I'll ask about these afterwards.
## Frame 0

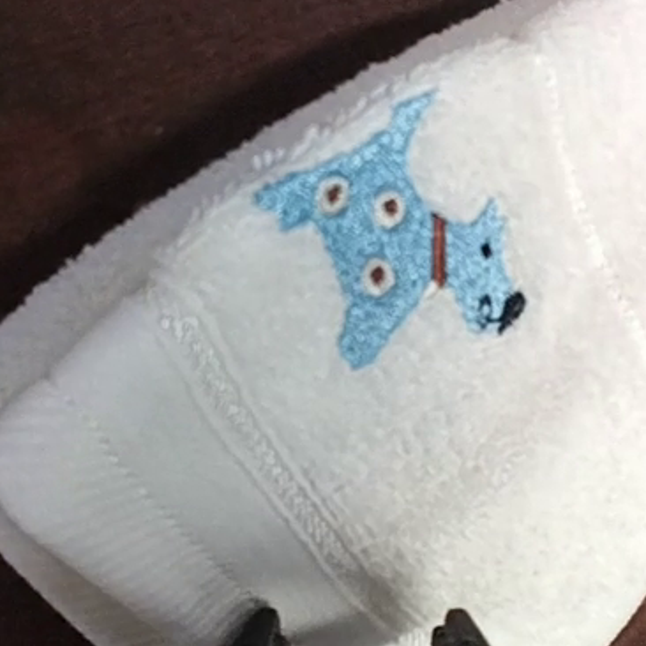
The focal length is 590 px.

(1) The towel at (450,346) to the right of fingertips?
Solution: yes
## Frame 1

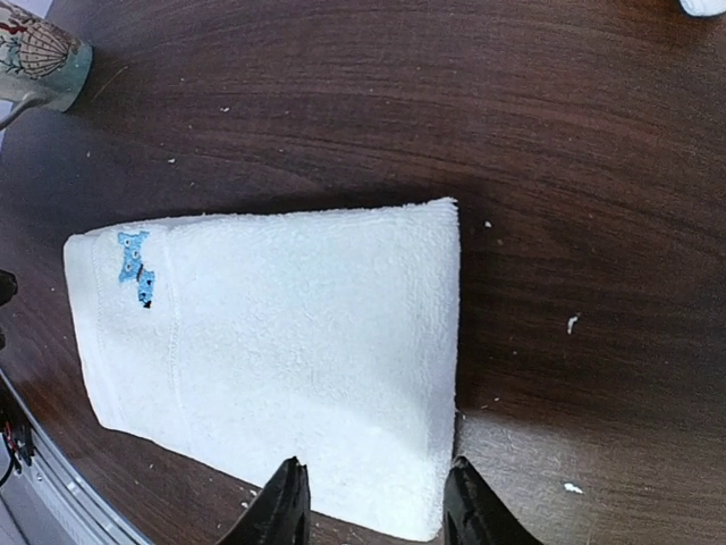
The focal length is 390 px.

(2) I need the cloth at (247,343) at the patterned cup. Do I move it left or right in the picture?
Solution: left
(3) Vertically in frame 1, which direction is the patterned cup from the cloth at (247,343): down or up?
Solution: up
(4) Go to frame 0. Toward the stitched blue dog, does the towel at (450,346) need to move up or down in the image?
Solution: up
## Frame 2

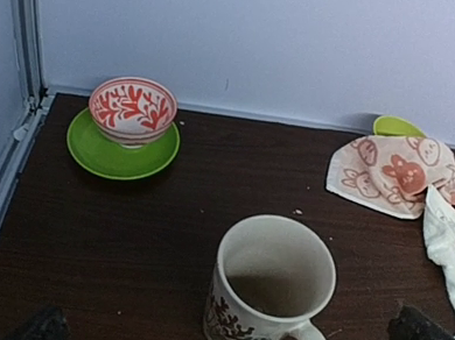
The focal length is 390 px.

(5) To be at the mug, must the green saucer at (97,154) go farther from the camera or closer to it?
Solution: closer
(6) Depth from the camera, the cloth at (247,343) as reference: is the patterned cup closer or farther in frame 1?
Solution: farther
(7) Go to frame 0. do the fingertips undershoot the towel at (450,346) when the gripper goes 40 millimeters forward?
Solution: no
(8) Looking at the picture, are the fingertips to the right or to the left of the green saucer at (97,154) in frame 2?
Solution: right
